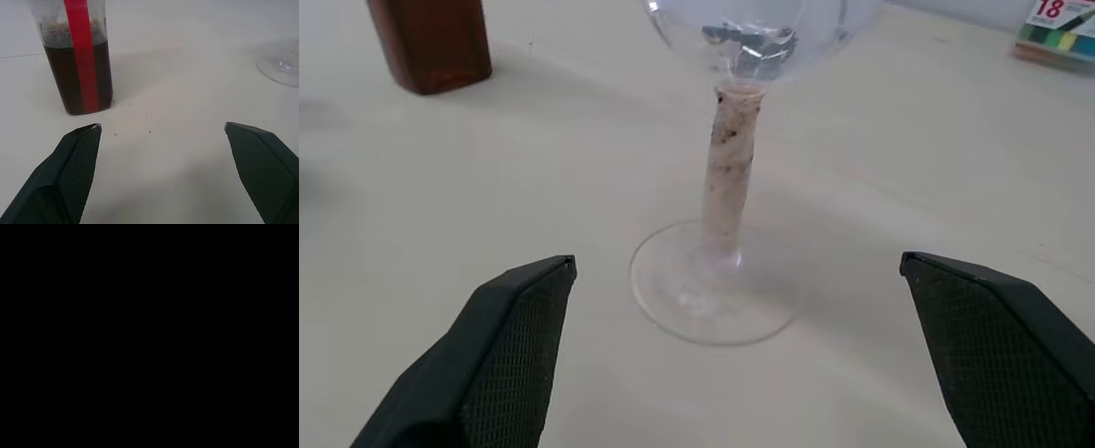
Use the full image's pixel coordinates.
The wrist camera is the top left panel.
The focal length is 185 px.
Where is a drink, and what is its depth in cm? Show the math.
Pixel: (64, 79)
Edge pixels: (47, 58), (108, 52)
Apparent span = √((108 - 47)² + (58 - 52)²) = 61 px
Actual span ≈ 4.2 cm
Distance from the camera = focal length · actual span / apparent span = 185 · 4.2 / 61 = 12.7 cm
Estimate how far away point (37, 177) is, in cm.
6.0
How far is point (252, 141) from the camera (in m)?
0.078
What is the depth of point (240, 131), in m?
0.088
